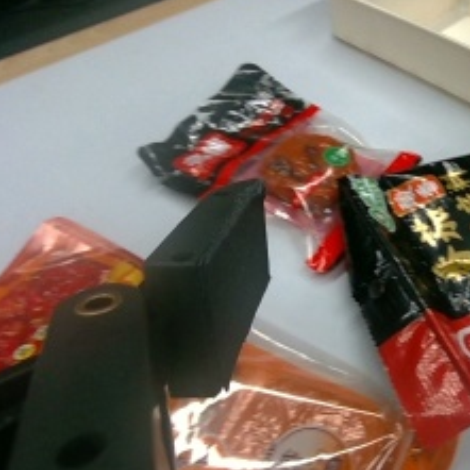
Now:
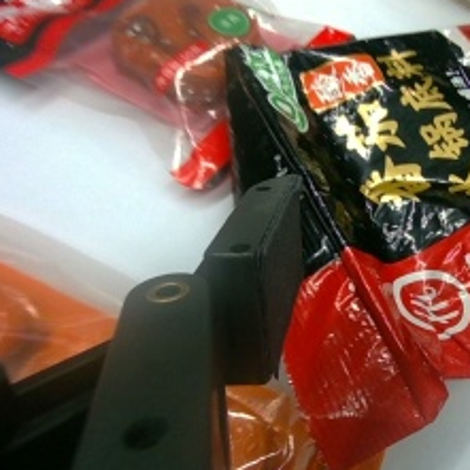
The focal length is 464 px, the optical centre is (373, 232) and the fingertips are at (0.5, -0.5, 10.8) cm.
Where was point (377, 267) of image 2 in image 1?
[447, 322]
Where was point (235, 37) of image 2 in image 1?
[341, 167]
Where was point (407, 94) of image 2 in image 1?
[461, 202]
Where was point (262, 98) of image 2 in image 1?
[365, 212]
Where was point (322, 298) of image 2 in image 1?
[413, 342]
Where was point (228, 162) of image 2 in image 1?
[342, 253]
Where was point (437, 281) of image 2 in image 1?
out of view
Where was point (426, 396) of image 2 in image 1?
out of view
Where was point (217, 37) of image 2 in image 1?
[330, 167]
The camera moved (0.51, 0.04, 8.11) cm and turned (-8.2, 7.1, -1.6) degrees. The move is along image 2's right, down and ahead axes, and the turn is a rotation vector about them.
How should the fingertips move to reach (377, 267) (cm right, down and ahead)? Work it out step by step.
Same point in image 1: (447, 322)
Lens distortion: small
Without the rotation = (447, 322) rotated by (8.2, -7.1, 1.6) degrees = (386, 255)
Disparity in y = 255 - 267 = -12 px
Pixels from centre = 255 - 232 = 23 px
Depth = (focal length * move down - pixels from centre * move ahead) / disparity = (464 * 0.04 - 23 * 8.11) / (-12) = (18.56 - 186.53) / (-12) = -167.97 / (-12) = 14.0 cm
Right of the camera = (x - centre x) * depth / focal length = (377 - 373) * 14.0 / 464 = 0.1 cm
Down from the camera = (y - centre y) * depth / focal length = (267 - 232) * 14.0 / 464 = 1.1 cm
Offset = (right, down, depth) - fingertips = (0.1, 1.1, 14.0) - (0.5, -0.5, 10.8) = (-0.4, 1.6, 3.2) cm
Would closing now pinch that exact spot? no
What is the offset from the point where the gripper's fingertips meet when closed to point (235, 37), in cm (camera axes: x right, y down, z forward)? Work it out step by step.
Same point in image 1: (341, 167)
Lens distortion: small
Without the rotation = (341, 167) rotated by (8.2, -7.1, 1.6) degrees = (283, 94)
Disparity in y = 94 - 37 = 57 px
Pixels from centre = 94 - 232 = -138 px
Depth = (focal length * move down - pixels from centre * move ahead) / disparity = (464 * 0.04 - (-138) * 8.11) / 57 = (18.56 - (-1119.18)) / 57 = 1137.74 / 57 = 20.0 cm
Right of the camera = (x - centre x) * depth / focal length = (235 - 373) * 20.0 / 464 = -5.9 cm
Down from the camera = (y - centre y) * depth / focal length = (37 - 232) * 20.0 / 464 = -8.4 cm
Offset = (right, down, depth) - fingertips = (-5.9, -8.4, 20.0) - (0.5, -0.5, 10.8) = (-6.4, -7.9, 9.2) cm
Would closing now pinch that exact spot? no
